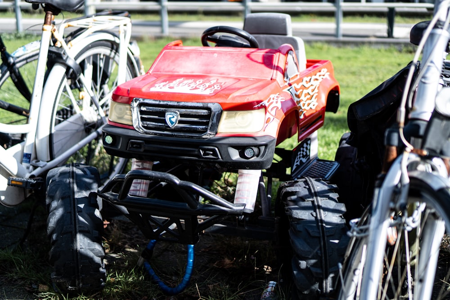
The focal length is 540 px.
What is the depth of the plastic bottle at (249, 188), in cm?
340.2
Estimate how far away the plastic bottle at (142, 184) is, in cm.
359.8
